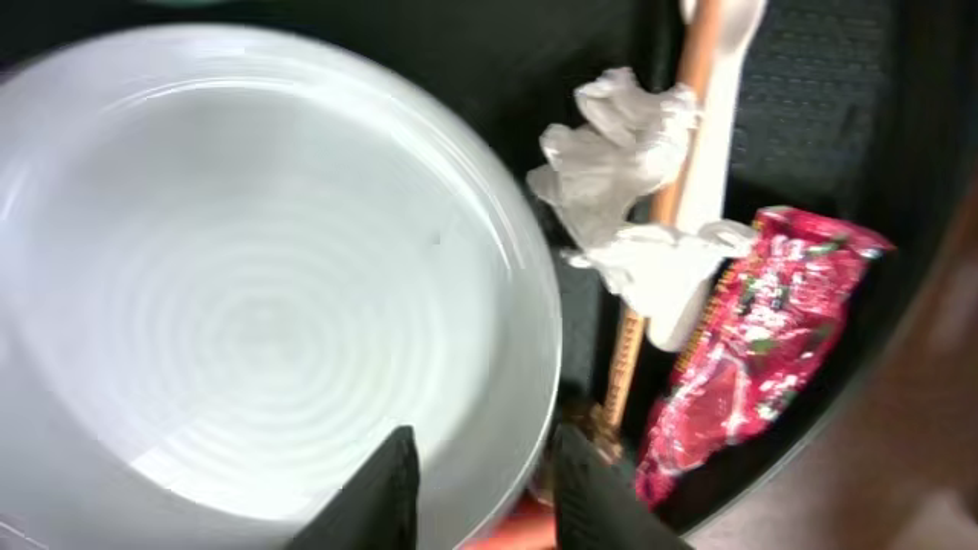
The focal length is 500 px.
Shifting the crumpled napkin located at (619, 145) onto where the glossy red wrapper located at (749, 352) is means going, along the camera's axes, 61 millimetres right, 68 millimetres down and 42 millimetres forward.
In this picture, the pale grey plate located at (260, 306) is positioned, with respect to the white utensil located at (712, 138), to the left.
direction to move the pale grey plate located at (260, 306) to reach the wooden chopsticks located at (619, 367), left or right: right
The vertical direction in the image that takes the gripper away from the white utensil located at (712, 138) is down.
